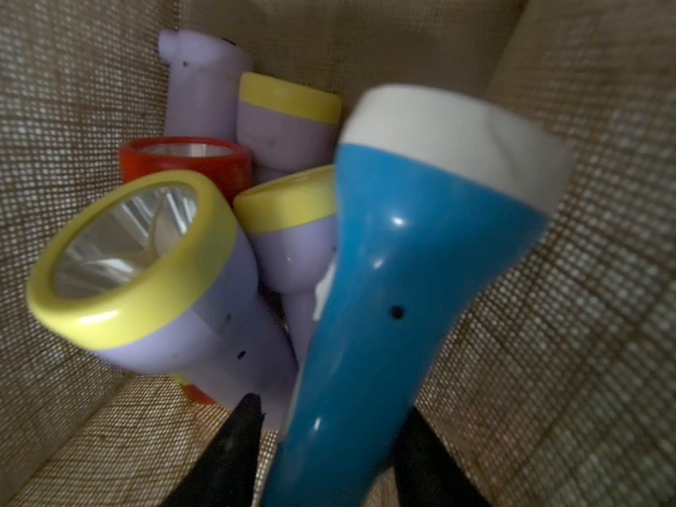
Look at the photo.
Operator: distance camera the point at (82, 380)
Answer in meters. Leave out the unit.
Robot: 0.123
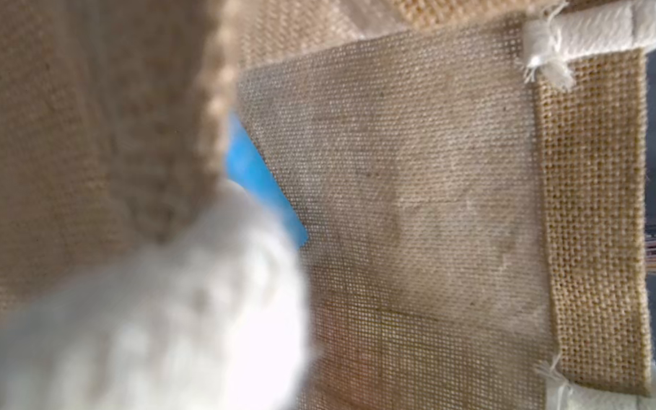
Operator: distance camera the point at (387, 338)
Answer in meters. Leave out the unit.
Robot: 0.245
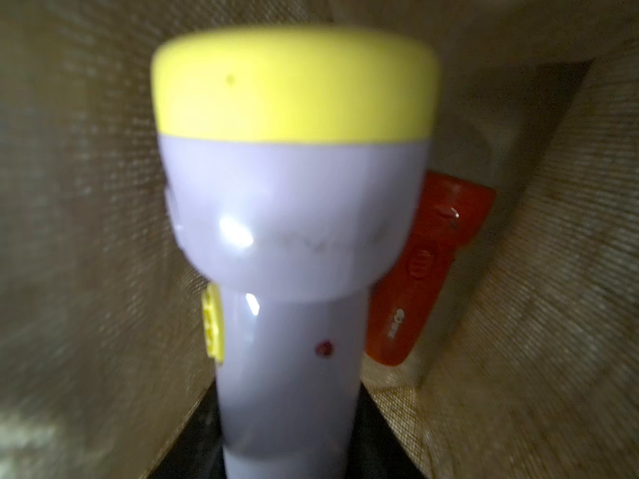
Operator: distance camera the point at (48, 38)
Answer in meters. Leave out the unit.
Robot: 0.041
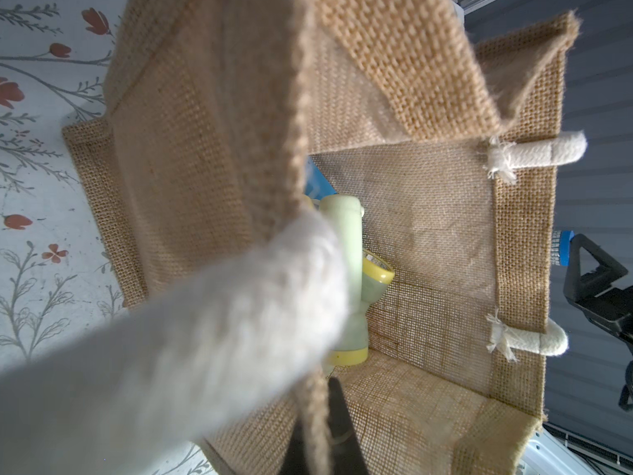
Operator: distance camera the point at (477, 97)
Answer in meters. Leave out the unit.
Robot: 0.069
